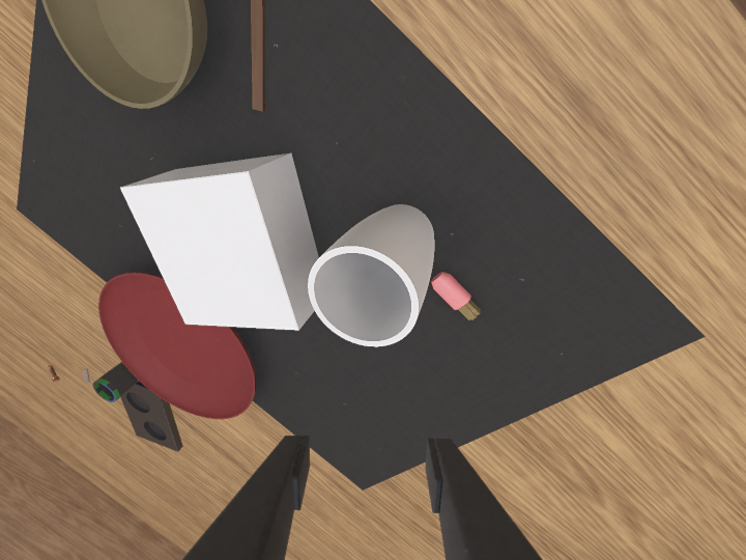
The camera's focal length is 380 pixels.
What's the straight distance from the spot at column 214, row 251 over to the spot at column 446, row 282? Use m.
0.184
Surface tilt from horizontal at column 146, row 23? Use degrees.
0
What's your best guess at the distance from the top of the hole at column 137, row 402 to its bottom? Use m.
0.006
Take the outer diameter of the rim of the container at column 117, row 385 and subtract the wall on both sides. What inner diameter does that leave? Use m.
0.031
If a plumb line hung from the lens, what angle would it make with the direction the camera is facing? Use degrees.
35
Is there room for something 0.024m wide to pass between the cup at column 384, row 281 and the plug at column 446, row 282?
No.
